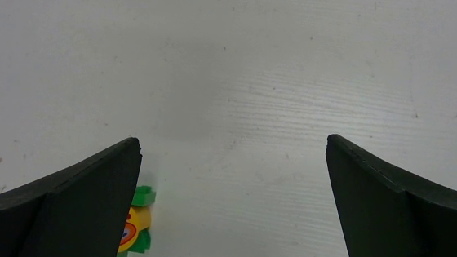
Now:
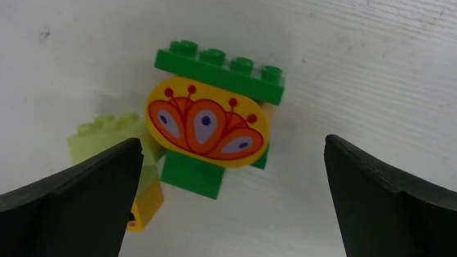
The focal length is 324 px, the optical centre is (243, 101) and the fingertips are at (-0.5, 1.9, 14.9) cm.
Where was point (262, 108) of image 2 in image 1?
[134, 210]
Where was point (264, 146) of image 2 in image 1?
[137, 233]
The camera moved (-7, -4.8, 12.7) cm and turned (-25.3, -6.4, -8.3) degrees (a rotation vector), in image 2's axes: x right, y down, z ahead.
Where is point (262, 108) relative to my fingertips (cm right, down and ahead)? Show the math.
Same point in image 1: (134, 210)
Lens distortion: small
Corrected for the turn = (134, 210) rotated by (25.3, 6.4, 8.3) degrees = (173, 49)
Parallax in x = 173 - 262 = -89 px
Pixels from centre = 173 - 243 = -70 px
Depth = (focal length × move right - pixels from centre × move ahead) / parallax = (324 × (-7) - (-70) × 12.7) / (-89) = (-2268 - (-889)) / (-89) = -1379 / (-89) = 15.5 cm
Right of the camera = (x - centre x) × depth / focal length = (262 - 243) × 15.5 / 324 = 0.9 cm
Down from the camera = (y - centre y) × depth / focal length = (108 - 101) × 15.5 / 324 = 0.3 cm
From the fingertips = (right, down, depth) - fingertips = (0.9, 0.3, 15.5) - (-0.5, 1.9, 14.9) = (1.4, -1.6, 0.6) cm
Between the fingers? no
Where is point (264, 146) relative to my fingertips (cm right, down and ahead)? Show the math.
Same point in image 1: (137, 233)
Lens distortion: small
Corrected for the turn = (137, 233) rotated by (25.3, 6.4, 8.3) degrees = (175, 70)
Parallax in x = 175 - 264 = -89 px
Pixels from centre = 175 - 243 = -68 px
Depth = (focal length × move right - pixels from centre × move ahead) / parallax = (324 × (-7) - (-68) × 12.7) / (-89) = (-2268 - (-863.6)) / (-89) = -1404.4 / (-89) = 15.8 cm
Right of the camera = (x - centre x) × depth / focal length = (264 - 243) × 15.8 / 324 = 1.0 cm
Down from the camera = (y - centre y) × depth / focal length = (146 - 101) × 15.8 / 324 = 2.2 cm
From the fingertips = (right, down, depth) - fingertips = (1.0, 2.2, 15.8) - (-0.5, 1.9, 14.9) = (1.5, 0.3, 0.9) cm
Between the fingers? yes
